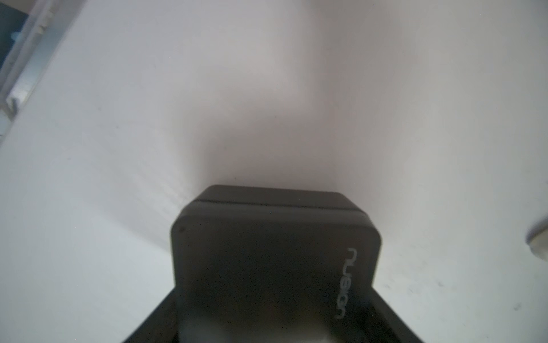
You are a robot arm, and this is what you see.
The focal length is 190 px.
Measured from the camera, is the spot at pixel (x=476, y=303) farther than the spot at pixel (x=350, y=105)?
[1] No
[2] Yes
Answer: 2
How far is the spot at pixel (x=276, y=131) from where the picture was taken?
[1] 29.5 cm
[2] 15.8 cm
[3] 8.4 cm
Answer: 3
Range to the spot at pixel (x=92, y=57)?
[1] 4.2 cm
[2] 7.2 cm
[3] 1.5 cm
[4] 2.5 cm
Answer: 2
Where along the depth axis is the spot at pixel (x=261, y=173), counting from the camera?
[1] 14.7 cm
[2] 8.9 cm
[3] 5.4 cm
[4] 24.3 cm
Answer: 2
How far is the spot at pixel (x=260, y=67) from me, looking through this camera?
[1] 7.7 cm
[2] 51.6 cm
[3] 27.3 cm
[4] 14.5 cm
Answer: 1
